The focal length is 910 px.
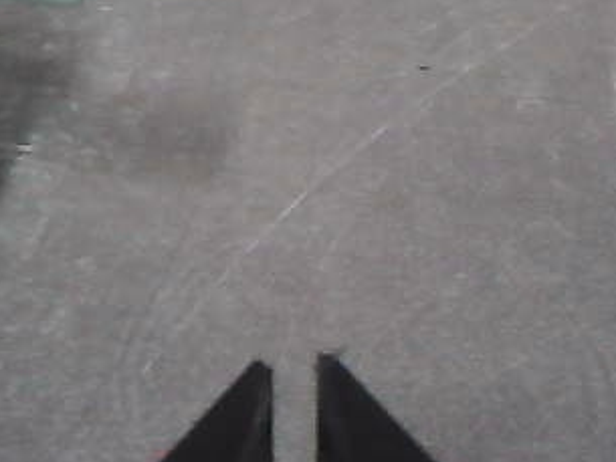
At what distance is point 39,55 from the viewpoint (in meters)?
0.441

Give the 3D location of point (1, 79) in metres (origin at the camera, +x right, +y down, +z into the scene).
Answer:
(-0.143, -0.071, 0.420)

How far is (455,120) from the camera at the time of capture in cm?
41.0

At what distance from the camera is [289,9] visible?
0.500 meters

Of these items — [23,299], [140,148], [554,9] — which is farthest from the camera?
[554,9]

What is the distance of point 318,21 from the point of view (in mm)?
489

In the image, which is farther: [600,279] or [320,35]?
[320,35]

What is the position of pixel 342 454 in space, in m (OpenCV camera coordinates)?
(0.004, 0.023, 0.096)

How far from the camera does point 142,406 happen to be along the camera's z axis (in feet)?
0.886

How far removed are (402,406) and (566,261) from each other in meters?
0.097

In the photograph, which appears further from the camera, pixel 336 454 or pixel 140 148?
pixel 140 148

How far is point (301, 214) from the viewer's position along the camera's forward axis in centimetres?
34.7

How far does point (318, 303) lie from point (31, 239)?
0.352 ft

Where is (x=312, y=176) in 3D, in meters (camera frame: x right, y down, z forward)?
(0.002, -0.022, 0.369)

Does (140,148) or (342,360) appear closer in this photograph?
(342,360)

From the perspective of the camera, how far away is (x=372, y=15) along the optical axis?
0.499m

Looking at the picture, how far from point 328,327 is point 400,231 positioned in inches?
2.40

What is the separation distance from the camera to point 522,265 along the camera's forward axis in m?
0.330

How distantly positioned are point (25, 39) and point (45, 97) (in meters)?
0.064

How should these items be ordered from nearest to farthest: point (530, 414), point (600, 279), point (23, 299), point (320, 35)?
1. point (530, 414)
2. point (23, 299)
3. point (600, 279)
4. point (320, 35)

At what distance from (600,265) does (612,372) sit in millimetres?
53

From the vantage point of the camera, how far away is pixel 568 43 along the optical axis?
478 mm
